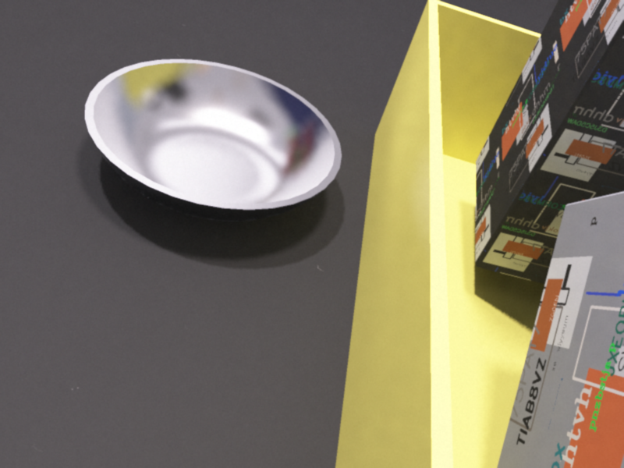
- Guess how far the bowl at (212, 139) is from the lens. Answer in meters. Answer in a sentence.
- The distance from the camera to the bowl at (212, 139) comes out to 0.296m.
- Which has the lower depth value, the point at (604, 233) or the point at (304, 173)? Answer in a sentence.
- The point at (604, 233) and the point at (304, 173) differ in depth, and the closer of them is the point at (604, 233).
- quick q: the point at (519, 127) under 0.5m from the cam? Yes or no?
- Yes.
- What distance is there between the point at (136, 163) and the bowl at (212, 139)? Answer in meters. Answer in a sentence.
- The actual distance between the point at (136, 163) and the bowl at (212, 139) is close to 0.042m.
